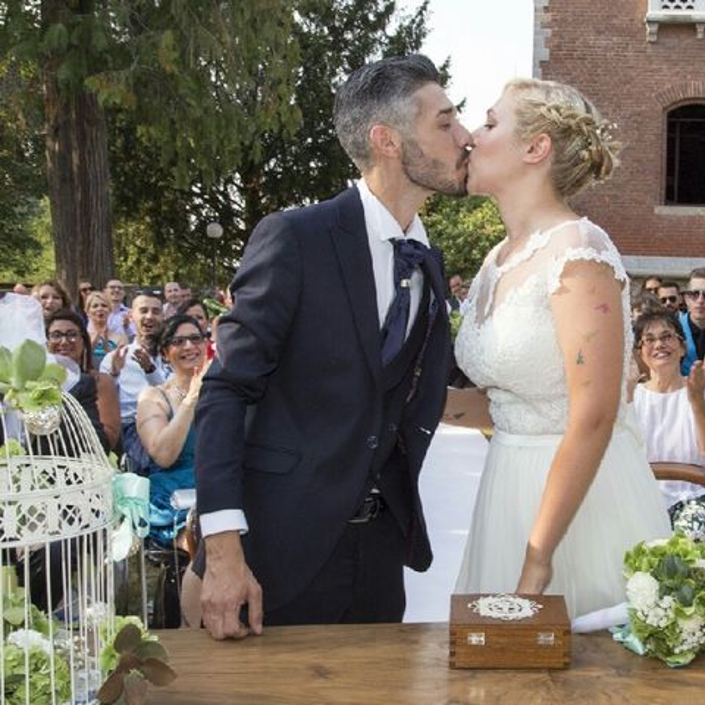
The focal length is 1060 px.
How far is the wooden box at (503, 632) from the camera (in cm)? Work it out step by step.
Edge pixels: (448, 632), (571, 632)
Actual size ~ 23.6 cm
Size in the image = 571 - 448 = 123 px
Distance from the camera = focal length * actual size / size in the image = 1060 * 23.6 / 123 = 203.4 cm
